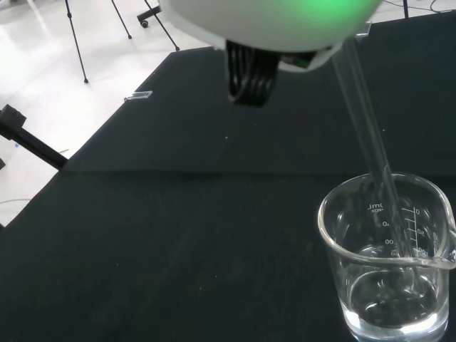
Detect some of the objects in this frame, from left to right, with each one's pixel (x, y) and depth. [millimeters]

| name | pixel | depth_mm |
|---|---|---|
| black tripod | [12, 121] | 569 |
| clear glass beaker | [384, 295] | 279 |

